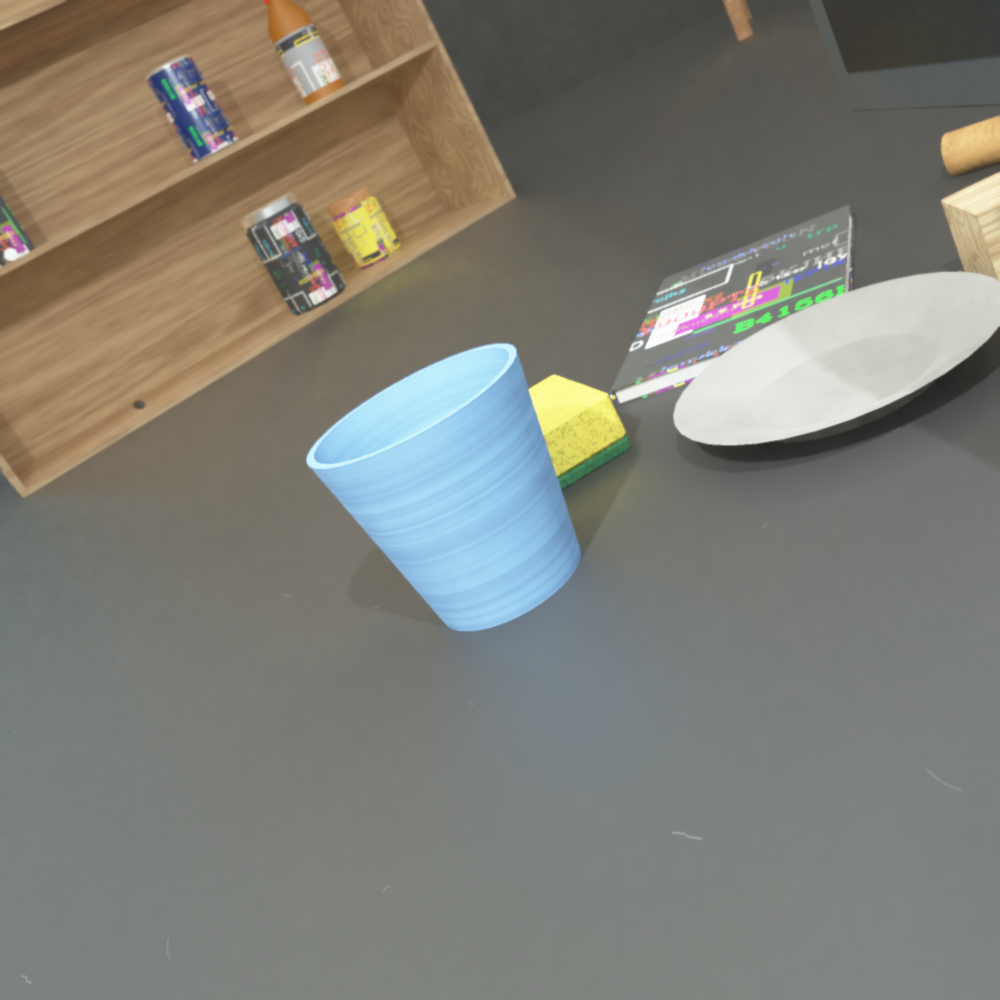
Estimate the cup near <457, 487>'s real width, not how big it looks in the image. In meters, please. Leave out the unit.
0.074

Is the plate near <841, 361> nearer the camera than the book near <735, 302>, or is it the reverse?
plate

